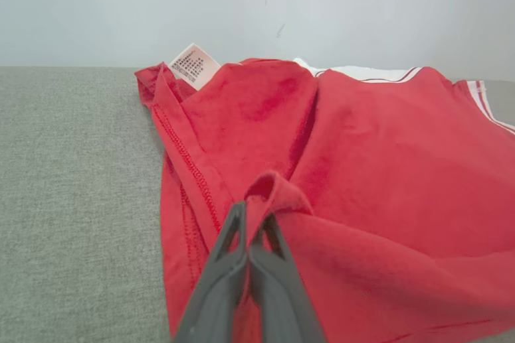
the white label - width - 2.7 centimetres.
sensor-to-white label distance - 23.8 centimetres.
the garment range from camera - 22.1 centimetres.
